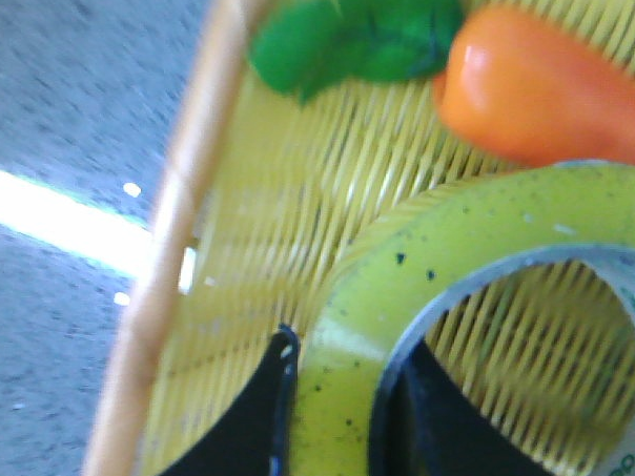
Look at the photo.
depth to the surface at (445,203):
8.5 centimetres.
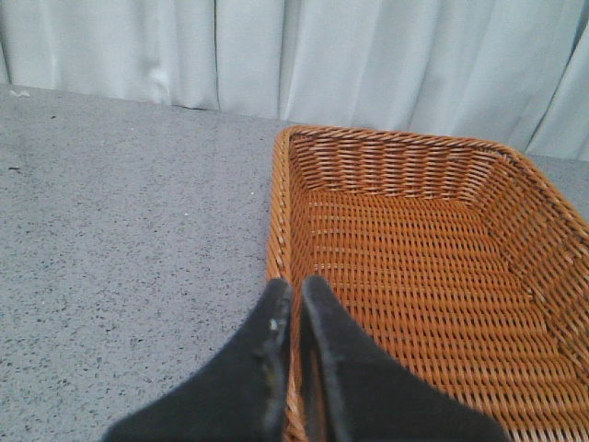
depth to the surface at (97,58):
58.6 centimetres.
